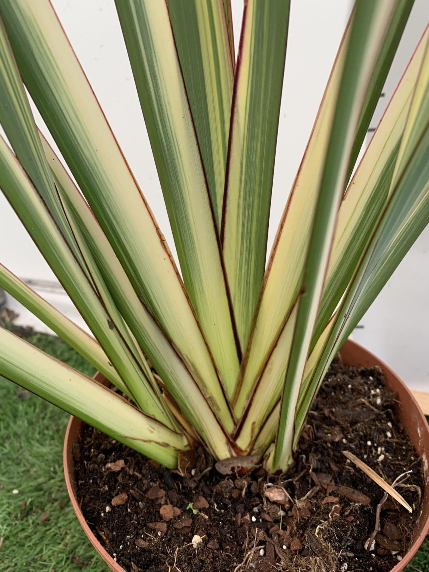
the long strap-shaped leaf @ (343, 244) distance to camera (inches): 12
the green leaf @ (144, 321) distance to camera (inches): 13
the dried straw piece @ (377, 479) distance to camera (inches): 16
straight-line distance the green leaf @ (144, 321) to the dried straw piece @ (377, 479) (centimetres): 19
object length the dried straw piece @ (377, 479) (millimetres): 60
